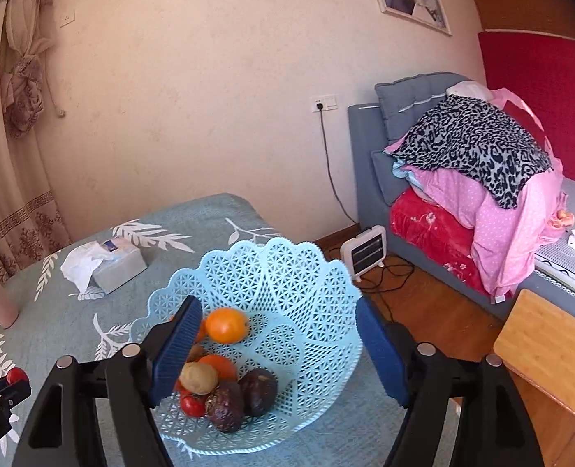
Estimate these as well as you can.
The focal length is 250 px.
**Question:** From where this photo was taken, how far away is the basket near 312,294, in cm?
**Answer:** 23.8 centimeters

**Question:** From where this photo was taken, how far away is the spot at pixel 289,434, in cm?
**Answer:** 10.9 centimeters

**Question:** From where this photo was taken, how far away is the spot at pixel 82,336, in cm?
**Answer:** 25.0 centimeters

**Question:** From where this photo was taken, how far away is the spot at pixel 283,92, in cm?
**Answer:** 121.0 centimeters

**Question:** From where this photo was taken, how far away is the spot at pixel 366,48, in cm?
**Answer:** 129.7 centimeters

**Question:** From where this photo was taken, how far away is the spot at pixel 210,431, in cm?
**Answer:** 13.6 centimeters

